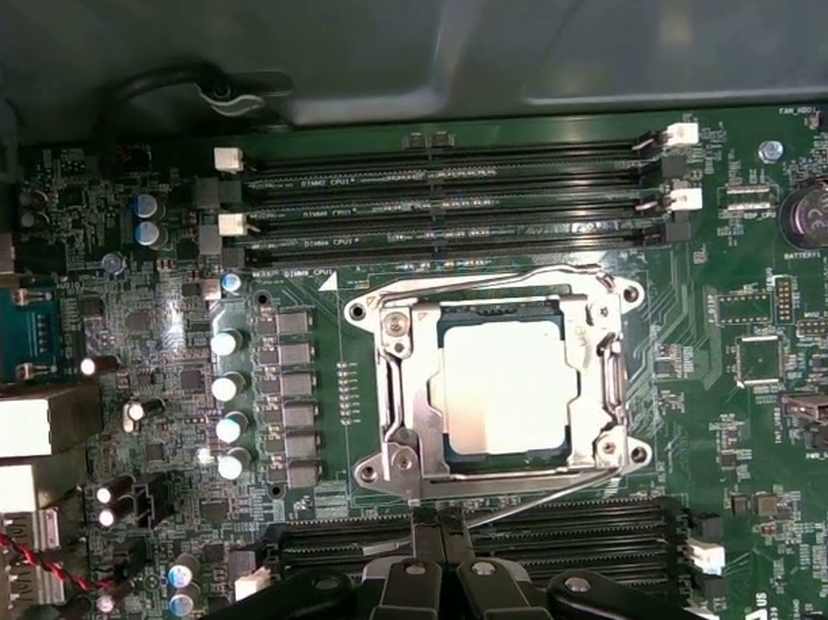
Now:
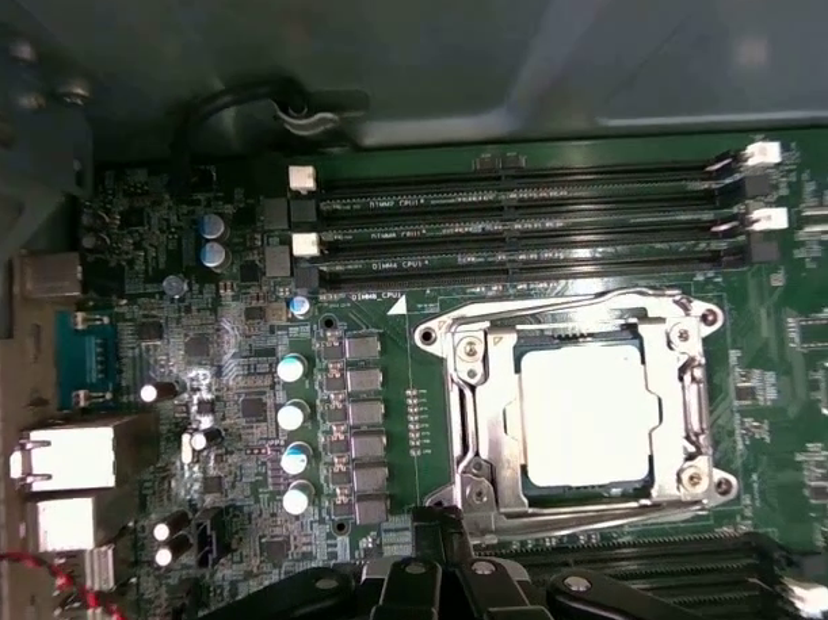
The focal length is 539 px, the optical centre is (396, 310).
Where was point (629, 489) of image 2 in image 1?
[547, 457]
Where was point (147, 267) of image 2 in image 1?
[86, 245]
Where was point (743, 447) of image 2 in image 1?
[659, 417]
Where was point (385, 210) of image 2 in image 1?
[316, 189]
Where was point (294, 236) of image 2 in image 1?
[220, 216]
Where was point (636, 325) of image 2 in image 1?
[557, 302]
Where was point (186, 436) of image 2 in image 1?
[126, 406]
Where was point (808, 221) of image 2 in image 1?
[732, 200]
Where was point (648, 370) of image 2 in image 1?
[568, 345]
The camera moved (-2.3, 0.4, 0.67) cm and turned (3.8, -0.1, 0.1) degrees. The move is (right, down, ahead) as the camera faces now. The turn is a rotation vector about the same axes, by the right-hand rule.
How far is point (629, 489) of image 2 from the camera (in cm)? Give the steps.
Match in image 1: (547, 457)
Lens distortion: small
Corrected for the turn = (547, 457) rotated by (-3.8, 0.1, -0.1) degrees = (551, 496)
Disparity in x = 551 - 629 = -78 px
Pixels from centre = 551 - 396 = 155 px
Depth = (focal length * move right - pixels from centre * move ahead) / disparity = (539 * (-2.3) - 155 * 0.67) / (-78) = (-1239.7 - 103.85) / (-78) = -1343.55 / (-78) = 17.2 cm
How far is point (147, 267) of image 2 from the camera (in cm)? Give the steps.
Match in image 1: (86, 245)
Lens distortion: small
Corrected for the turn = (86, 245) rotated by (-3.8, 0.1, -0.1) degrees = (89, 282)
Disparity in x = 89 - 147 = -58 px
Pixels from centre = 89 - 396 = -307 px
Depth = (focal length * move right - pixels from centre * move ahead) / disparity = (539 * (-2.3) - (-307) * 0.67) / (-58) = (-1239.7 - (-205.69)) / (-58) = -1034.01 / (-58) = 17.8 cm
